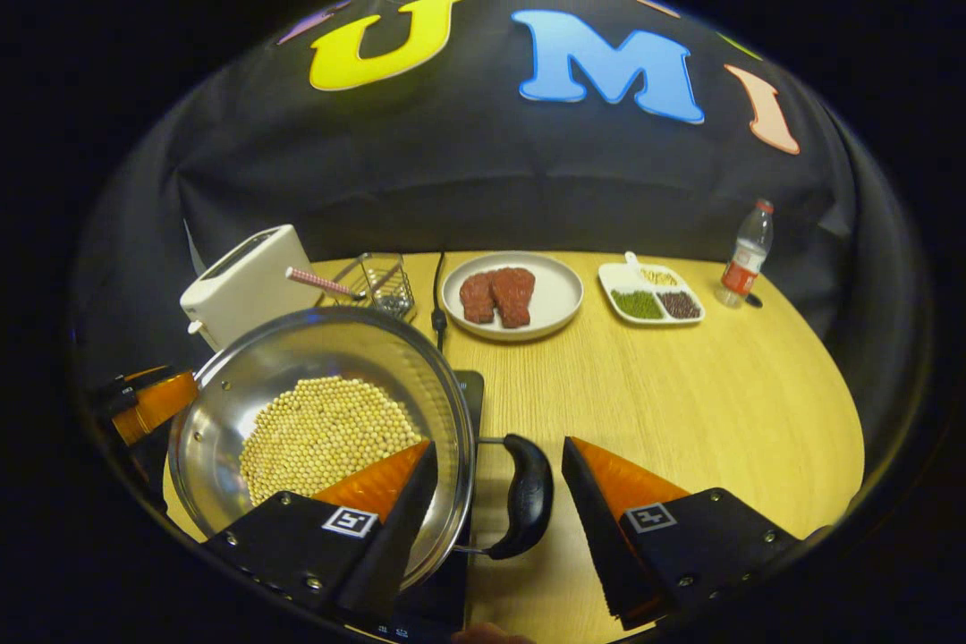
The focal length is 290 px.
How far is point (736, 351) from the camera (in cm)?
31.4
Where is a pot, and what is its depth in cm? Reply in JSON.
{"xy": [333, 341], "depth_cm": 23.8}
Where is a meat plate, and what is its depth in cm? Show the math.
Position in the image: (559, 289)
Endpoints: (440, 296), (582, 296)
Size in pixels = 582 − 440 = 142 px
Actual size ≈ 20.9 cm
Depth = focal length × actual size / size in pixels = 290 × 20.9 / 142 = 42.7 cm
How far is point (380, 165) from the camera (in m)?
0.423
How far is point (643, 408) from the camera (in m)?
0.275
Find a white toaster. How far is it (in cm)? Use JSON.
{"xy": [253, 284], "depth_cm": 27.2}
